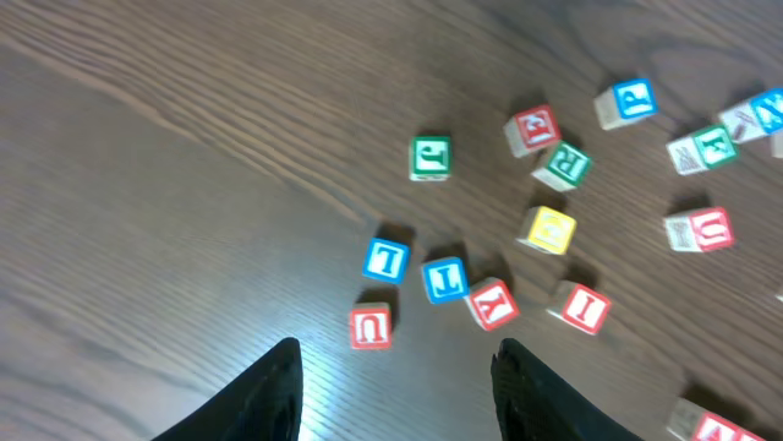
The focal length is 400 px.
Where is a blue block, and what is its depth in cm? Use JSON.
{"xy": [447, 288], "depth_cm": 30.8}
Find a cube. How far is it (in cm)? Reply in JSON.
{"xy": [627, 104], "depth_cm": 31.8}
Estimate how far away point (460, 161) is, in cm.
34.4
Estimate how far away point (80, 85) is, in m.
0.344
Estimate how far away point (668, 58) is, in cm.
35.2
